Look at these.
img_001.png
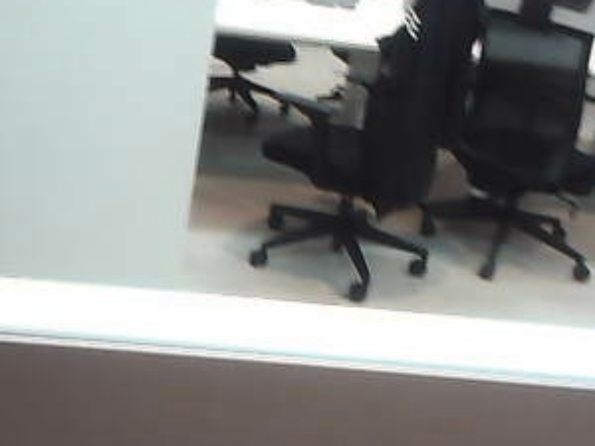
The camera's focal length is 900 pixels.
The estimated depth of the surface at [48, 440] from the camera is 0.61 metres.
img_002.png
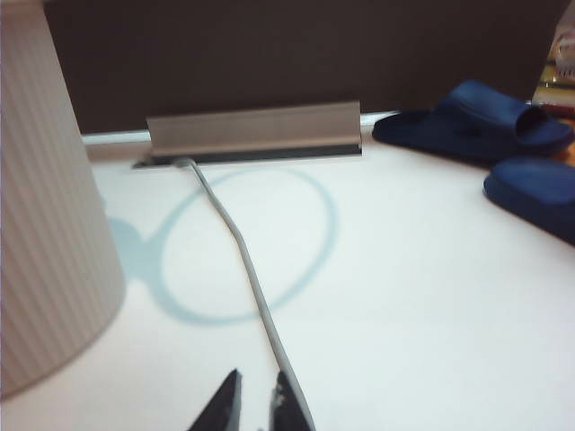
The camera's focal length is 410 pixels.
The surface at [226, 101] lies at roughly 0.72 metres from the camera.
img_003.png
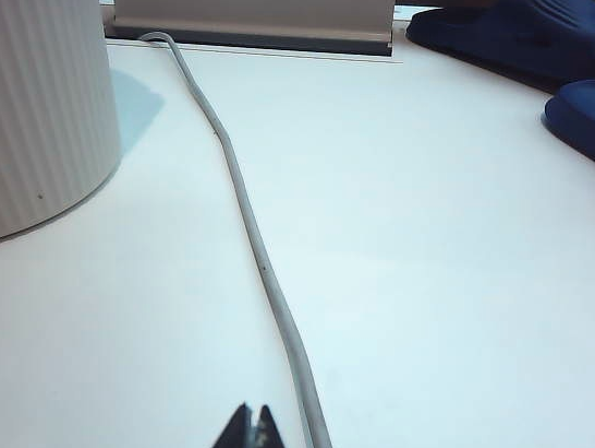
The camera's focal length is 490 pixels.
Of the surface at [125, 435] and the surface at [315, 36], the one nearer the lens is the surface at [125, 435].
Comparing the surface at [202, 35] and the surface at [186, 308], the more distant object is the surface at [202, 35].
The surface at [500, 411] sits 0.22 metres from the camera.
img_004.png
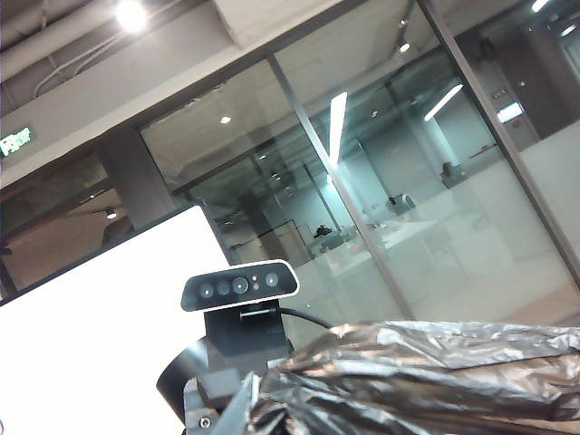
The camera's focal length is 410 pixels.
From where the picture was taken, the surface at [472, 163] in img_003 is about 0.38 metres away.
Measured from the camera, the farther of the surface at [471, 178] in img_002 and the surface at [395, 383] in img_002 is the surface at [471, 178] in img_002.
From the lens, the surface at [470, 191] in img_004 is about 2.84 metres away.
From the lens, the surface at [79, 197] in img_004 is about 2.91 metres away.
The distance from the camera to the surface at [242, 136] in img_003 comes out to 0.41 metres.
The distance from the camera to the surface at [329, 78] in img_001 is 5.17 metres.
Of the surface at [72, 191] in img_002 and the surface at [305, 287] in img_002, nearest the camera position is the surface at [72, 191] in img_002.
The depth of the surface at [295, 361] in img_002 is 0.28 metres.
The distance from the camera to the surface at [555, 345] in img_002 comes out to 0.27 metres.
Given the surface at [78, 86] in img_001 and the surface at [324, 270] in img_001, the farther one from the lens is the surface at [324, 270] in img_001.
